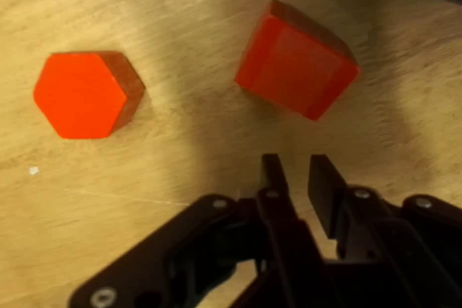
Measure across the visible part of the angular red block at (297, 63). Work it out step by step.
Actual span ≈ 4.2 cm
Edge pixels: (251, 38), (344, 90)
Span in pixels = √((344 − 251)² + (90 − 38)²) = 107 px
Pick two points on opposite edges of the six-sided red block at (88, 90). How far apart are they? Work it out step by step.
Actual span ≈ 3.5 cm
Edge pixels: (87, 51), (90, 139)
Span in pixels = √((90 − 87)² + (139 − 51)²) = 88 px
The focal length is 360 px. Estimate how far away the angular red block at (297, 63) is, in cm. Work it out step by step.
Depth = focal length × actual span ÷ span in pixels = 360 × 4.2 ÷ 107 = 14.1 cm
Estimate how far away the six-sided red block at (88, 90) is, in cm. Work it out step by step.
Depth = focal length × actual span ÷ span in pixels = 360 × 3.5 ÷ 88 = 14.3 cm
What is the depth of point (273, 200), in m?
0.122
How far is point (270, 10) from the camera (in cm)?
14.0
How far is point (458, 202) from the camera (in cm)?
18.8
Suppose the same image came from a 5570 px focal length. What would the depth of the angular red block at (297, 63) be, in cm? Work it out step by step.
Depth = focal length × actual span ÷ span in pixels = 5570 × 4.2 ÷ 107 = 218.6 cm
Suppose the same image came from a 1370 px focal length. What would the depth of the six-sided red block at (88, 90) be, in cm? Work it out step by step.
Depth = focal length × actual span ÷ span in pixels = 1370 × 3.5 ÷ 88 = 54.5 cm
